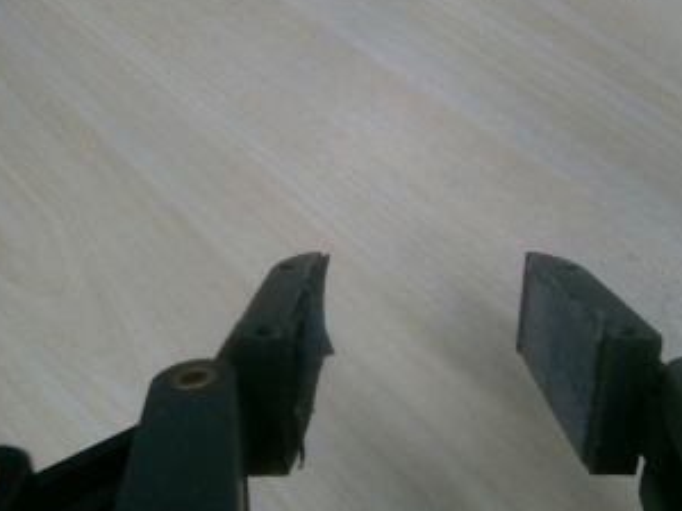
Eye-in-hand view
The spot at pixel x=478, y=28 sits 15.8 centimeters from the camera.
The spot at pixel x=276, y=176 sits 16.8 centimeters from the camera.
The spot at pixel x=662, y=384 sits 6.5 centimeters from the camera.
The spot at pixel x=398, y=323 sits 14.4 centimeters from the camera.
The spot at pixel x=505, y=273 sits 13.8 centimeters from the camera.
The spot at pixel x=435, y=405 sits 13.6 centimeters from the camera.
